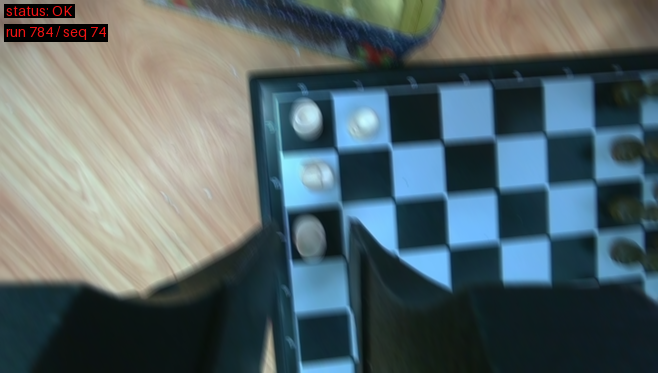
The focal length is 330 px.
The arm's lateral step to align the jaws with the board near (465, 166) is 9.0 cm right.
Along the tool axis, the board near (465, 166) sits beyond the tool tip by 5.6 cm.
